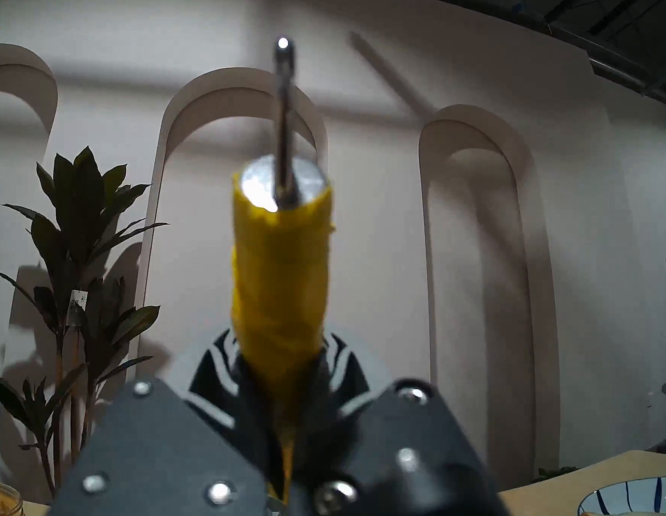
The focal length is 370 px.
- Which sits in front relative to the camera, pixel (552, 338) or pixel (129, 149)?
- Pixel (129, 149)
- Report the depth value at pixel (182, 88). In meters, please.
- 1.58 meters
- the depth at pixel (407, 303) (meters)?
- 1.74 meters
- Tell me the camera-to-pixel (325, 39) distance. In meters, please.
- 1.86 meters
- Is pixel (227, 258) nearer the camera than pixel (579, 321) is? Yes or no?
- Yes
